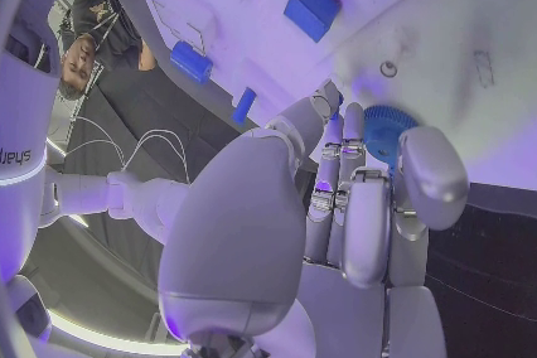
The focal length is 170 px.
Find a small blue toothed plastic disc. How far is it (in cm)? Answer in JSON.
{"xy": [386, 130], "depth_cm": 11.1}
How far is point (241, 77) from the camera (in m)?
0.209
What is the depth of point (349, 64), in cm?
10.4
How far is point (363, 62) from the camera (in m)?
0.096
